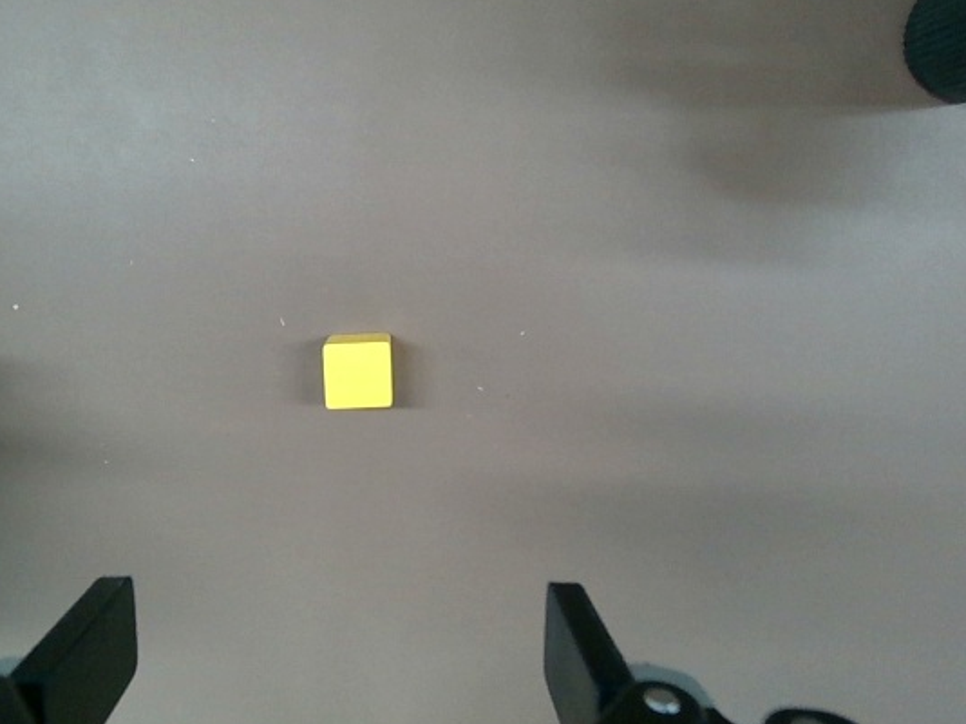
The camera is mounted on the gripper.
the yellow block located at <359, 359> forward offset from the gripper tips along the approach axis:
14.0 inches
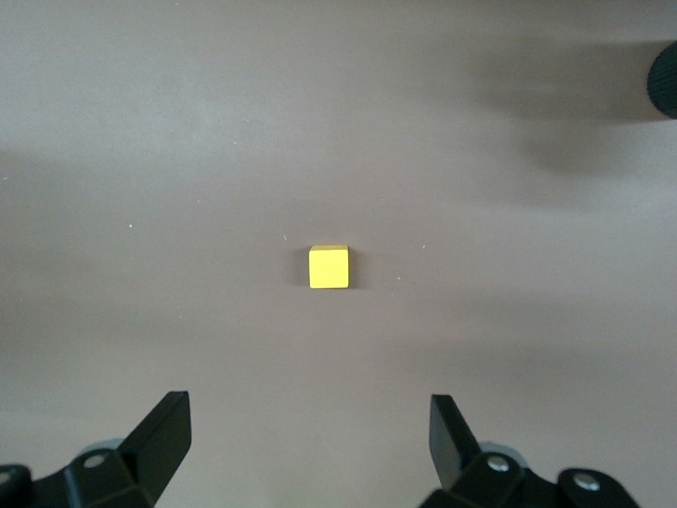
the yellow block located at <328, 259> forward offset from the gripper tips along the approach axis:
14.3 inches
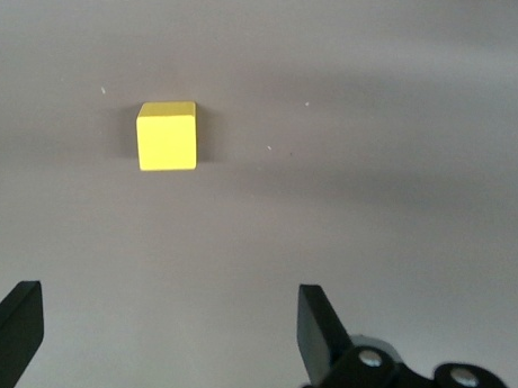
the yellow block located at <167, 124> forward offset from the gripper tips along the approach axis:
8.4 inches
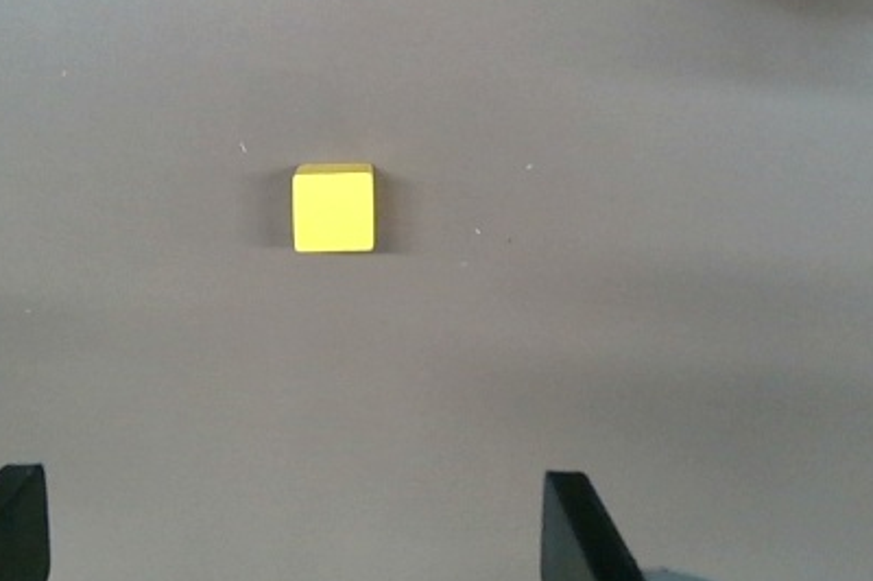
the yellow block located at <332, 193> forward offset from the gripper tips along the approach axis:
14.3 inches
